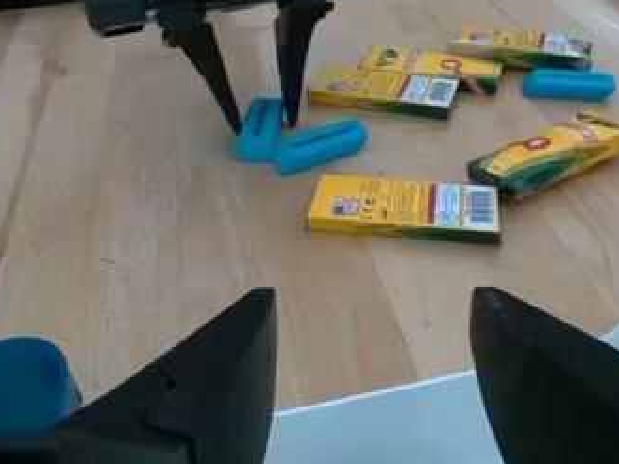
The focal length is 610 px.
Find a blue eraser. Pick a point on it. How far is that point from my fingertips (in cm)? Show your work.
Where the fingertips would meet: at (373, 311), depth ≈ 10.9 cm
Blue eraser: at (317, 146), depth ≈ 35.9 cm
Forward = object depth − fingertip depth = 35.9 − 10.9 = 25.0 cm
Right of the fingertips ≈ -0.8 cm
Down from the fingertips ≈ -5.5 cm
Distance = √(forward² + right² + down²) = √(25.0² + (-0.8)² + (-5.5)²) = 25.6 cm
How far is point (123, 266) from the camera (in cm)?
30.7
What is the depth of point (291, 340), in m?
0.265
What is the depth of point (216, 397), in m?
0.066
